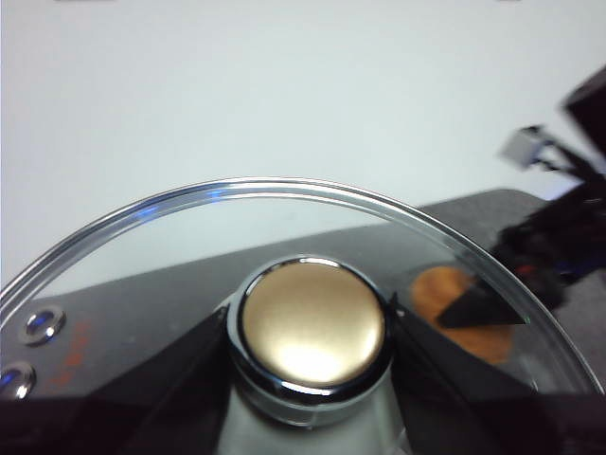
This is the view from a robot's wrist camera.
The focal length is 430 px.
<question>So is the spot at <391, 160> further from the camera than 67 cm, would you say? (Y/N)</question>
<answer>Y</answer>
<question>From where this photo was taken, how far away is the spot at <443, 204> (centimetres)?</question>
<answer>From where the picture was taken, the spot at <443, 204> is about 103.6 cm away.</answer>
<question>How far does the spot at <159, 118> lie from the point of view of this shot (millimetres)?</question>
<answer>The distance between the lens and the spot at <159, 118> is 684 mm.</answer>
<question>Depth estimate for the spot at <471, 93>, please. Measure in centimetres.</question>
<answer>From the viewpoint of this photo, the spot at <471, 93> is 91.9 cm away.</answer>
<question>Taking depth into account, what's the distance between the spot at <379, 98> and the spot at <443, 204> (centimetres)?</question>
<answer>As the crow flies, the spot at <379, 98> to the spot at <443, 204> is 33.4 cm.</answer>
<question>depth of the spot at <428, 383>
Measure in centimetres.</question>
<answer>The spot at <428, 383> is at a depth of 9.3 cm.</answer>
